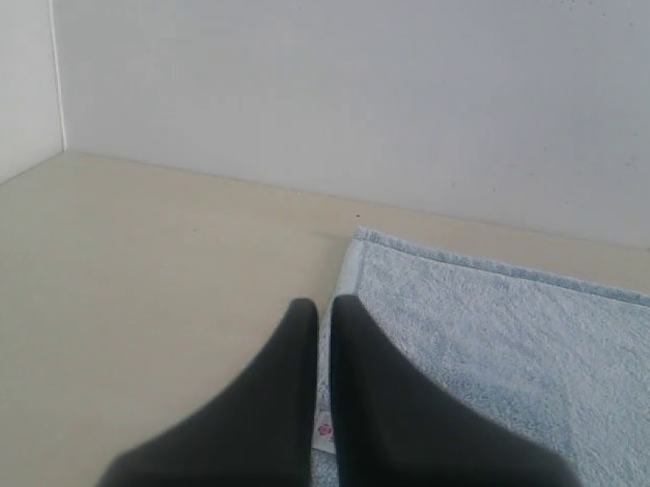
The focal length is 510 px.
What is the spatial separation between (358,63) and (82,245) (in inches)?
14.60

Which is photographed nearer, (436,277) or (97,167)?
(436,277)

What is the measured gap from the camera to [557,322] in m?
0.496

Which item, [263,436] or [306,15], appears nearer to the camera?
[263,436]

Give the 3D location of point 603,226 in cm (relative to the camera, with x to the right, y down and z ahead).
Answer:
(36.4, -2.3, 67.2)

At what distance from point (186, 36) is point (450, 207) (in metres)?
0.405

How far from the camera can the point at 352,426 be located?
7.8cm

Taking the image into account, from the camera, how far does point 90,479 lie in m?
0.302

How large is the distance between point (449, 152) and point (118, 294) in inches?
16.76

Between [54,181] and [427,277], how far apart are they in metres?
0.465

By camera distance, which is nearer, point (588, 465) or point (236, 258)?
point (588, 465)

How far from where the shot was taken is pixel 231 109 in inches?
26.01

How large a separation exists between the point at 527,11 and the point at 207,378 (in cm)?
50.4

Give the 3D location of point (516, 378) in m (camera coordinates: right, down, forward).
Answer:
(0.154, 0.108, 0.419)

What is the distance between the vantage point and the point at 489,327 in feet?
1.551

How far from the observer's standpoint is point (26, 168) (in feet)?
2.145

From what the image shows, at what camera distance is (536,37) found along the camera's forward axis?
1.872 feet

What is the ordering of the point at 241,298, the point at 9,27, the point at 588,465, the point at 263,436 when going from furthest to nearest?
the point at 9,27 → the point at 241,298 → the point at 588,465 → the point at 263,436

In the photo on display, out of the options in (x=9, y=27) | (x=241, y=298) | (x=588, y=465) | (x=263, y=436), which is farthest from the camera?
(x=9, y=27)

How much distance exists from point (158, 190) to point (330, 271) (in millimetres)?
269

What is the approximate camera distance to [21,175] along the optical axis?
0.633m

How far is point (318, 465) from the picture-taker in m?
0.334

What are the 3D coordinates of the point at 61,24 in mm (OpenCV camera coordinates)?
(-331, -276, 637)
